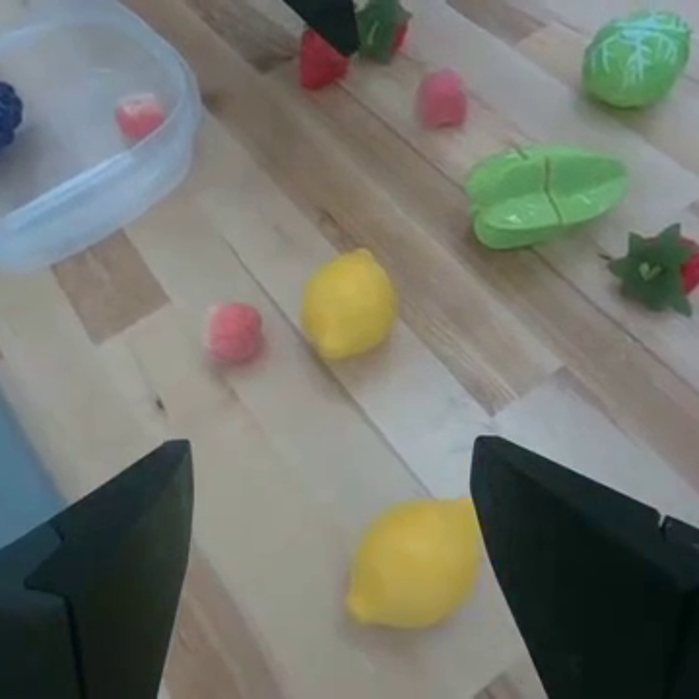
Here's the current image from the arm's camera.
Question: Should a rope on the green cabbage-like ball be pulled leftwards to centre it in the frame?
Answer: yes

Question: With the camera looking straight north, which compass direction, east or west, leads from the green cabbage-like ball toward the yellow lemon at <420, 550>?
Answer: west

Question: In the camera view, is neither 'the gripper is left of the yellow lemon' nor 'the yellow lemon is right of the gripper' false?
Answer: yes

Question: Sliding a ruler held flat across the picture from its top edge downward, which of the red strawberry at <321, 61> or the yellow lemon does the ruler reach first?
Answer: the red strawberry

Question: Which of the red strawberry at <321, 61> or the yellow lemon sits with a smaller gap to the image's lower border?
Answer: the yellow lemon

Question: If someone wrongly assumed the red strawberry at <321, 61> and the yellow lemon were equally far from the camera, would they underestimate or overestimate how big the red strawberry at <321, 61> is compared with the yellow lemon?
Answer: underestimate

